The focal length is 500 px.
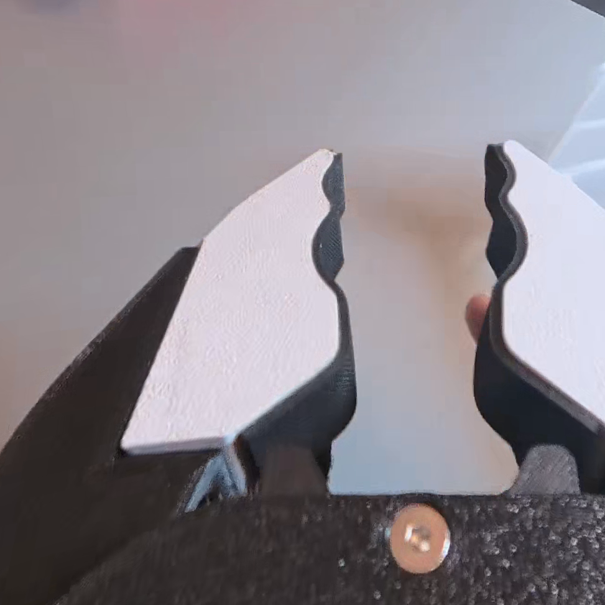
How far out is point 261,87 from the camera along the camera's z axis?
0.30m

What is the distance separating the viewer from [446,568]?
0.05 meters

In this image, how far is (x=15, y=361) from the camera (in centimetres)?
24.8

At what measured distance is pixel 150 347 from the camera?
8.4 centimetres

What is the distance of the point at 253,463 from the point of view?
0.07 meters

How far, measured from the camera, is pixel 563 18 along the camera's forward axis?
295 millimetres

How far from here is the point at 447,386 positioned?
8.52 inches

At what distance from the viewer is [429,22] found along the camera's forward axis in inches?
12.10
